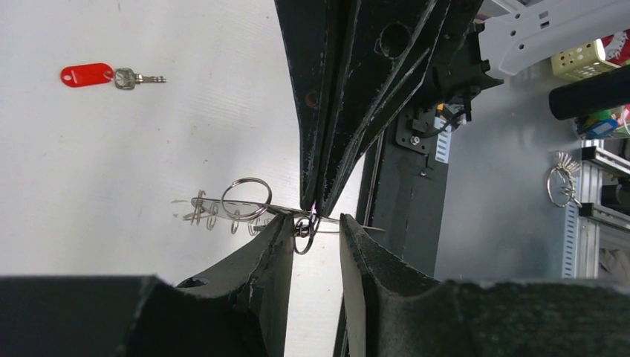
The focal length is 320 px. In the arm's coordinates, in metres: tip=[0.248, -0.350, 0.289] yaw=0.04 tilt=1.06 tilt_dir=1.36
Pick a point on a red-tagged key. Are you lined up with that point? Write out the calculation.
Red-tagged key: pixel (95, 74)
Spot straight below the gripper: (230, 223)
Offset right in the picture ≈ -0.151 m
Offset up in the picture ≈ 0.160 m
Picture right, in the arm's axes = (cos(yaw), sin(yaw)) = (cos(0.04), sin(0.04)) = (0.999, 0.040)
Picture up, in the arm's axes = (-sin(yaw), cos(yaw)) = (-0.040, 0.999)
Move = offset right × picture right + offset up × picture up = -0.151 × (0.999, 0.040) + 0.160 × (-0.040, 0.999) = (-0.157, 0.154) m
Target = tip + move = (0.248, -0.350) + (-0.157, 0.154) = (0.091, -0.196) m
Distance to move = √((-0.157)² + 0.154²) = 0.220 m
Lined up (within 0.02 m)? 0.220 ≥ 0.02, so no
